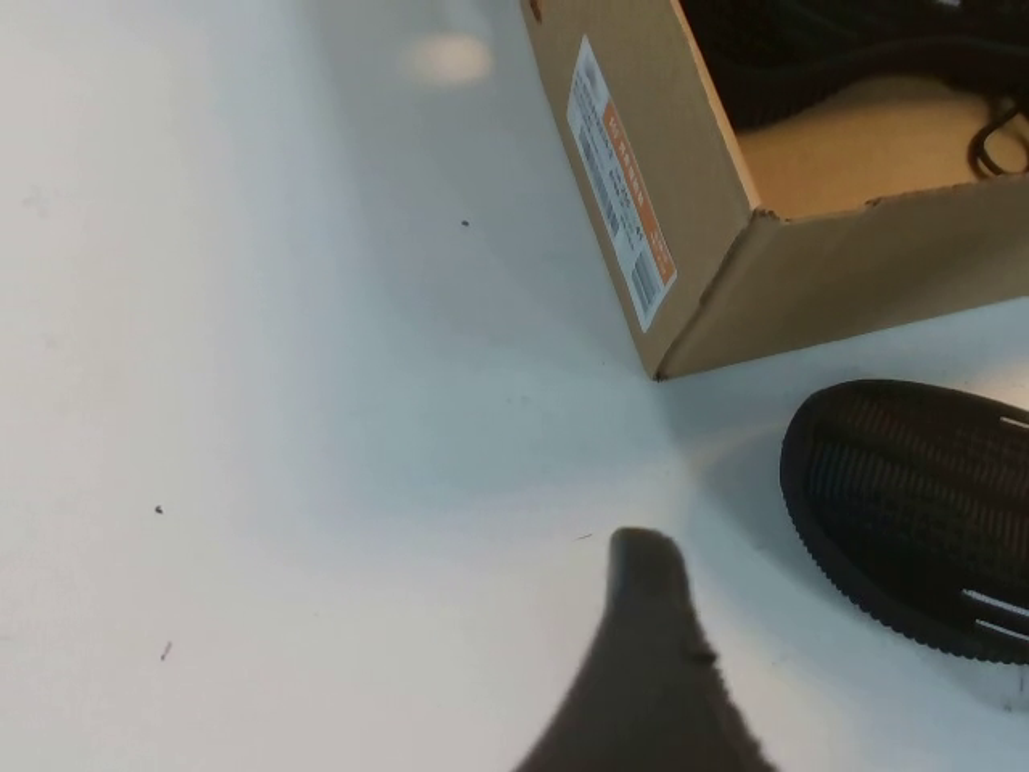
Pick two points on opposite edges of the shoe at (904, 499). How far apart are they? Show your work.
Actual span ≈ 9.0 cm
Opposite edges: (904, 383), (904, 634)
Apparent span = 634 - 383 = 251 px
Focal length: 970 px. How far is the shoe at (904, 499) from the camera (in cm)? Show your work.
Depth = focal length * actual span / apparent span = 970 * 9.0 / 251 = 34.8 cm
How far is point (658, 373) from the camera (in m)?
0.389
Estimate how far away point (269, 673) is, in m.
0.338
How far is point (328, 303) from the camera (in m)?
0.391
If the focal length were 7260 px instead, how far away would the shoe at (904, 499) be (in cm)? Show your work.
Depth = focal length * actual span / apparent span = 7260 * 9.0 / 251 = 260.3 cm
